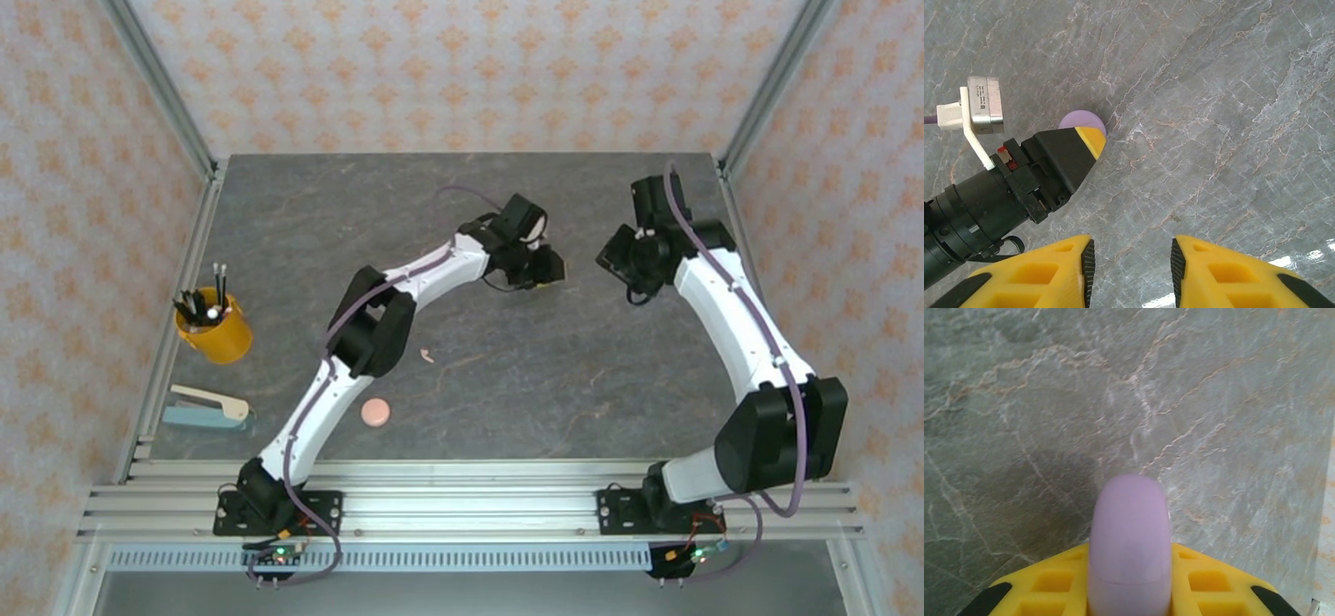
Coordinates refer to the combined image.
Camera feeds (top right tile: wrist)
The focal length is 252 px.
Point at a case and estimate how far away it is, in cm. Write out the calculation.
Position in the image: (1081, 120)
Edges: (1063, 118), (1105, 125)
Apparent size = √((1105 - 1063)² + (125 - 118)²) = 43 px
Real size ≈ 4.9 cm
Distance = focal length · real size / apparent size = 252 · 4.9 / 43 = 28.7 cm
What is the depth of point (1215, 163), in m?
0.245
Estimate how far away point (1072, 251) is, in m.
0.075
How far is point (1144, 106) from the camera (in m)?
0.266
